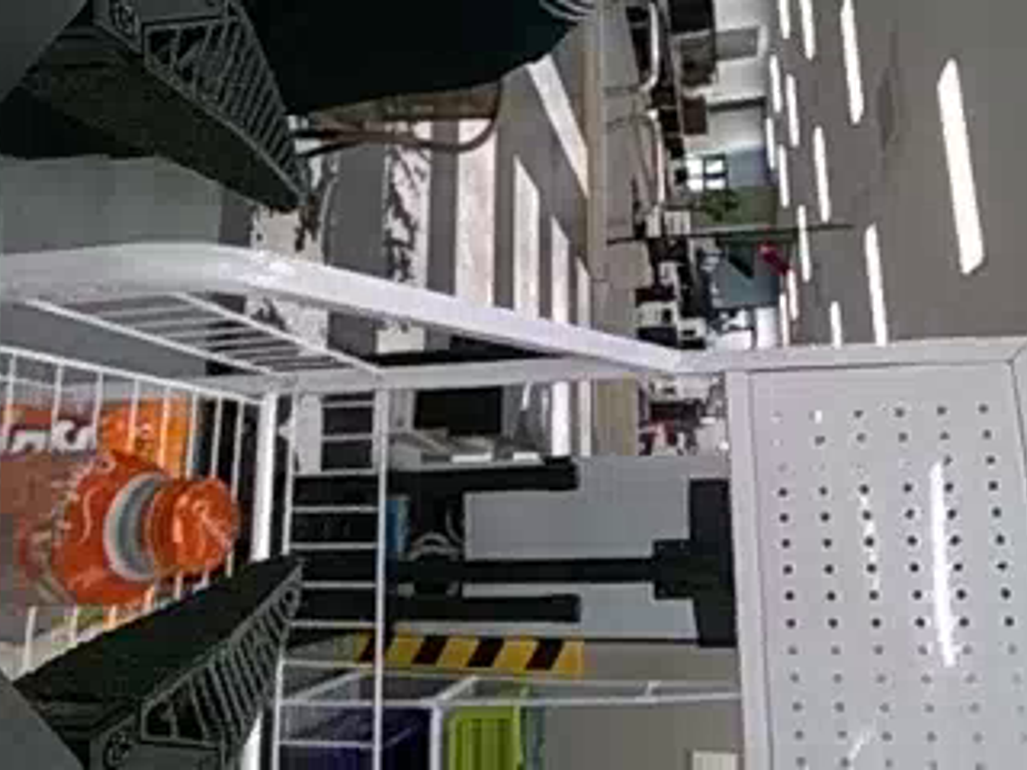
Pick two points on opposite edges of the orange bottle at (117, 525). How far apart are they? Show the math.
Actual size ≈ 6.0 cm
Endpoints: (117, 453), (117, 604)
Size in pixels = 604 - 453 = 151 px
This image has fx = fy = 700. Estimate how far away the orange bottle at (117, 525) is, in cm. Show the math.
Depth = focal length × actual size / size in pixels = 700 × 6.0 / 151 = 27.8 cm
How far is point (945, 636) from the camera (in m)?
0.411
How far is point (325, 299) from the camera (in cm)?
29.2
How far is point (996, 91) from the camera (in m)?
3.519
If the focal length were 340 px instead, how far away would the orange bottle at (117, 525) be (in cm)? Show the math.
Depth = focal length × actual size / size in pixels = 340 × 6.0 / 151 = 13.5 cm
